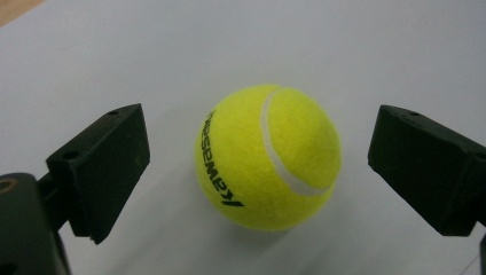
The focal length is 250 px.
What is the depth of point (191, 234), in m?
0.139
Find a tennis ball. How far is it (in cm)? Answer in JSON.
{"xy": [268, 151], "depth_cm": 8.8}
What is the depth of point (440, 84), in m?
0.165
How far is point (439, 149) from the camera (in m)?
0.067
